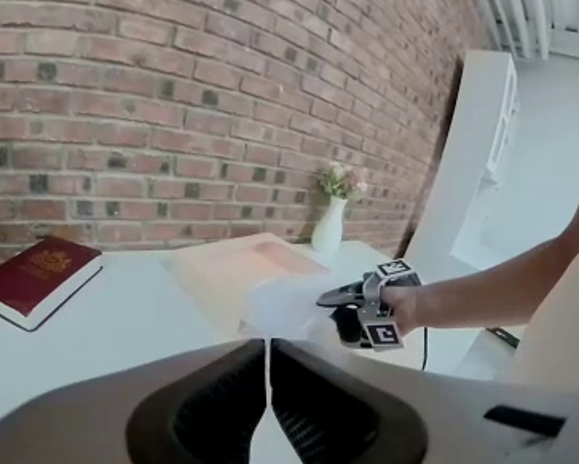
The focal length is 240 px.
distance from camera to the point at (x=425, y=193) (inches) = 62.1
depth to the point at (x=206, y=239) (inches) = 28.4
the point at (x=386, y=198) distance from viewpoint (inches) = 50.2
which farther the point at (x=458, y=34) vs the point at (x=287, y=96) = point at (x=458, y=34)
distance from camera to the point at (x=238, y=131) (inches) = 25.1
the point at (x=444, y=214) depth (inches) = 54.7
